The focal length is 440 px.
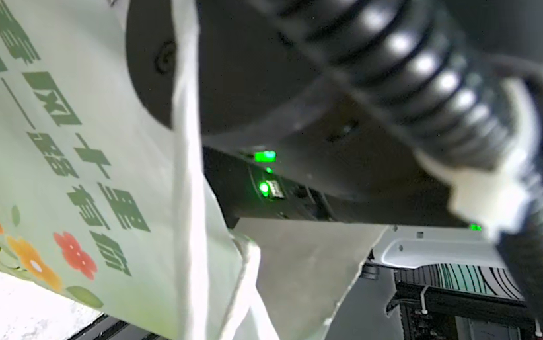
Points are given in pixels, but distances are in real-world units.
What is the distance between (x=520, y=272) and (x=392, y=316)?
859mm

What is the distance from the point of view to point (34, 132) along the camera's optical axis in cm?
14.4

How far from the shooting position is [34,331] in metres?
0.330

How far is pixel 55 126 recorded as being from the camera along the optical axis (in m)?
0.133

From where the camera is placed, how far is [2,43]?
0.120 metres

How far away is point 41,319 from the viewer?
33.6cm

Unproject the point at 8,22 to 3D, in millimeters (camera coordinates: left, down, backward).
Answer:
(74, -39, -111)

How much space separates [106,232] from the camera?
15.3 centimetres

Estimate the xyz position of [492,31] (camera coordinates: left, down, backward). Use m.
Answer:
(-0.028, -0.017, -0.065)

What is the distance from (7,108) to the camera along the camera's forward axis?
146mm

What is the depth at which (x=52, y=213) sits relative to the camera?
0.174 metres

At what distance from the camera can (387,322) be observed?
0.880 m

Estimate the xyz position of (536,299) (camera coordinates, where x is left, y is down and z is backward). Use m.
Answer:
(-0.043, 0.020, -0.089)
